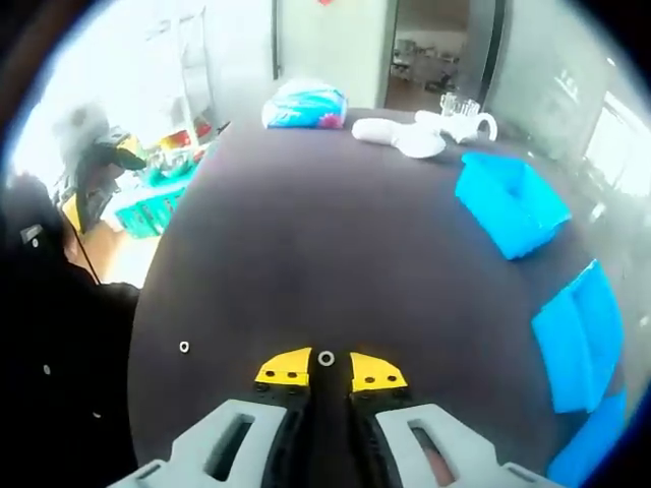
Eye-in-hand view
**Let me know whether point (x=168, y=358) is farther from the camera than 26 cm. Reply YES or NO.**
NO

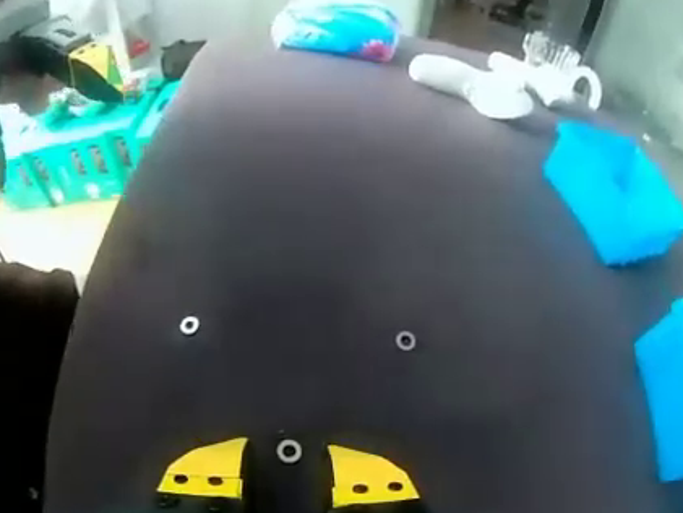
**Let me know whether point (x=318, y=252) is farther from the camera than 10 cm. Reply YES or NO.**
YES

